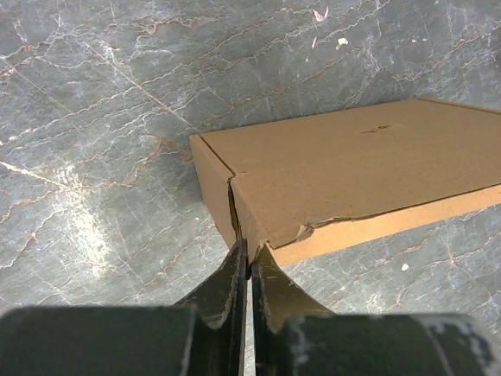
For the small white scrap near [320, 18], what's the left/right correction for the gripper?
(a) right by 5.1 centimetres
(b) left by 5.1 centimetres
(a)
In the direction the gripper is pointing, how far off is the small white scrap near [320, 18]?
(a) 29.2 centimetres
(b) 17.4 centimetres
(b)
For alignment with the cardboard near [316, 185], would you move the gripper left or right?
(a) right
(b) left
(a)
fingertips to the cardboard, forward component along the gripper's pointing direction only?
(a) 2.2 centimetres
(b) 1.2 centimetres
(a)
